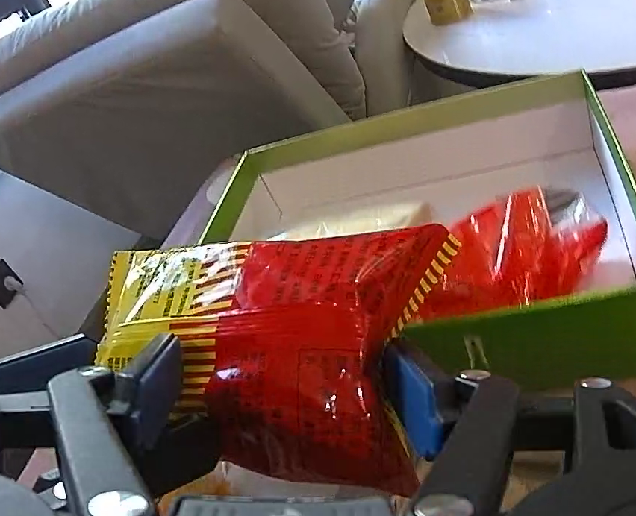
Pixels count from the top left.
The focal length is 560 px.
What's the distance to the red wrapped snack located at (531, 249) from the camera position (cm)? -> 23.7
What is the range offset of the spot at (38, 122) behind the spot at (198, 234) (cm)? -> 16.9
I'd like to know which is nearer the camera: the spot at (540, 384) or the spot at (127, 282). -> spot at (127, 282)
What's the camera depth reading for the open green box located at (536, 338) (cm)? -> 22.9
